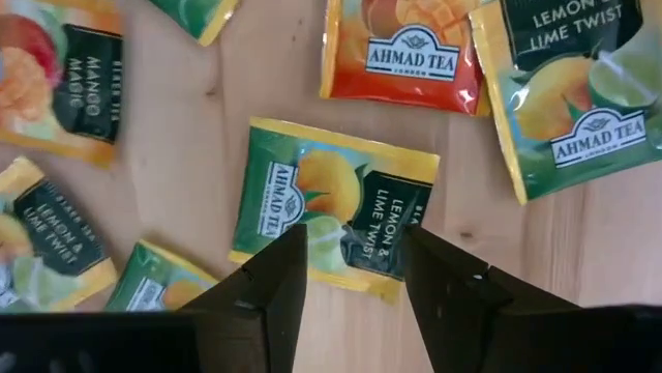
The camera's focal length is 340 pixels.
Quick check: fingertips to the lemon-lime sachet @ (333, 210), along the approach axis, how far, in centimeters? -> approx. 3.2 cm
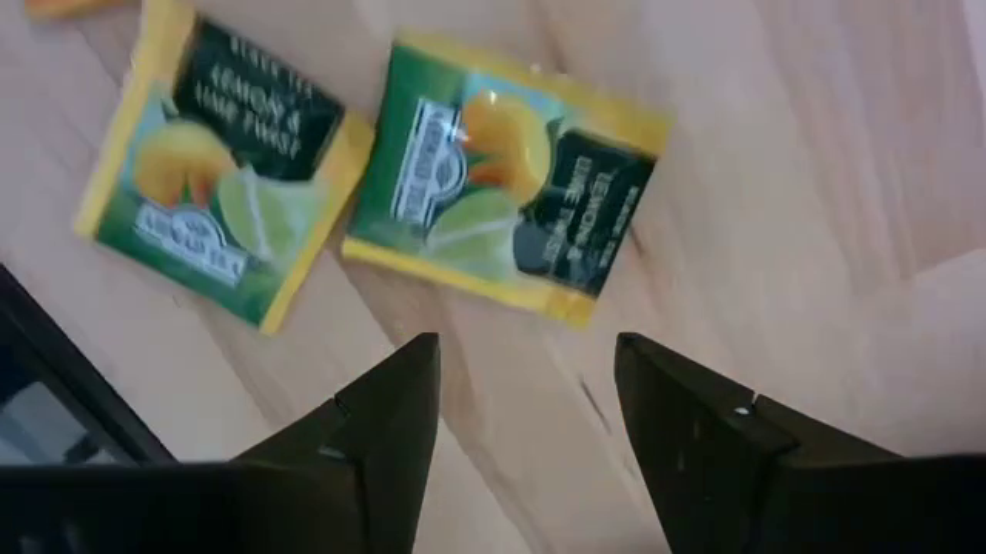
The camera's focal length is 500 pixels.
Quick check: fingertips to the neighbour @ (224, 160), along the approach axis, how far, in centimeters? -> approx. 4.5 cm
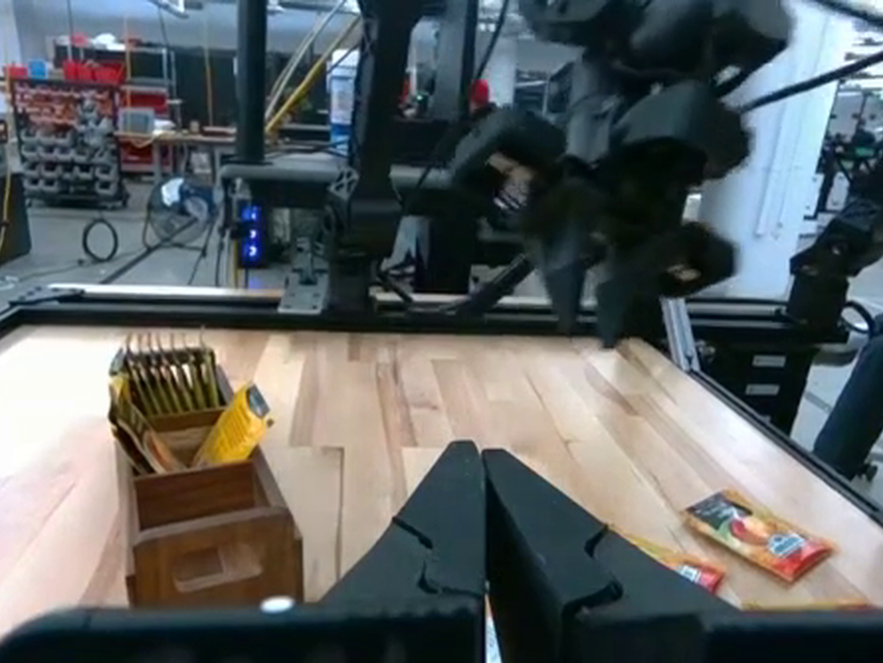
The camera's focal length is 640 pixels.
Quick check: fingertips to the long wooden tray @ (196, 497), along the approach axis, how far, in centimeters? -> approx. 22.7 cm
